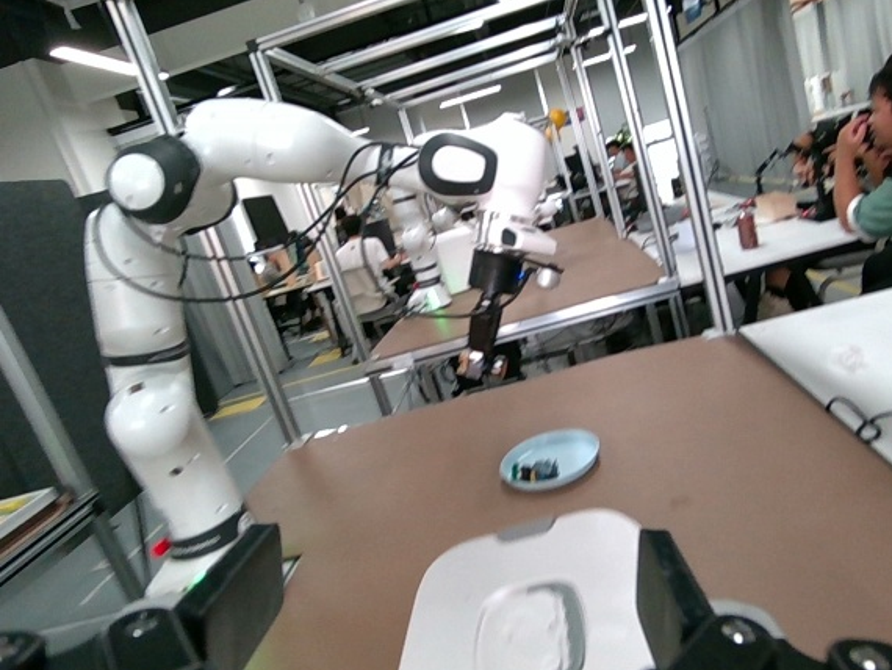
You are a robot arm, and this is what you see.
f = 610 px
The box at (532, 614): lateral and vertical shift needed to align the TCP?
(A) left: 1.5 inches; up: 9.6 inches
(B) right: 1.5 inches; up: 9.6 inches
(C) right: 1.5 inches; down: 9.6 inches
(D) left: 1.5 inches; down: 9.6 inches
(C) right: 1.5 inches; down: 9.6 inches
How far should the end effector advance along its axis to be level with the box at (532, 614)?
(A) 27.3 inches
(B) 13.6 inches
(B) 13.6 inches
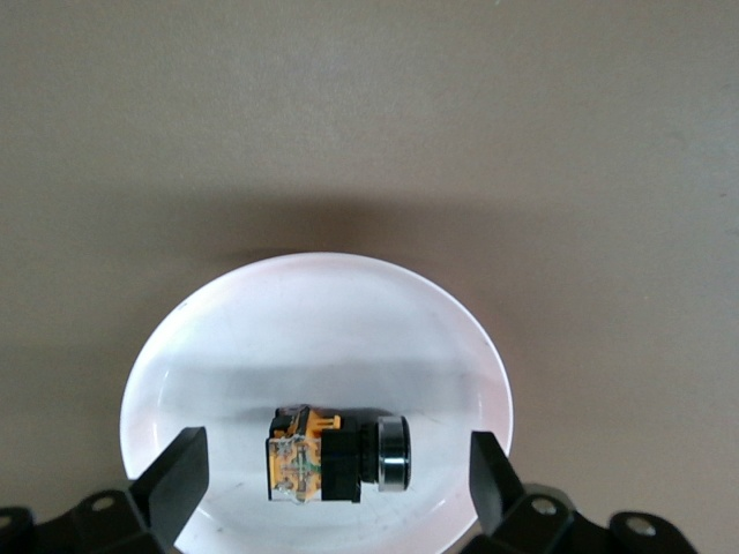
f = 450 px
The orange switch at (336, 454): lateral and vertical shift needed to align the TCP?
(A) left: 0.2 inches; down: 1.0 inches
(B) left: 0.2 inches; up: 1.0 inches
(A) left: 0.2 inches; down: 1.0 inches
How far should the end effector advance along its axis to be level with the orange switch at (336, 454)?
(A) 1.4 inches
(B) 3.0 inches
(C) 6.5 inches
(A) 1.4 inches
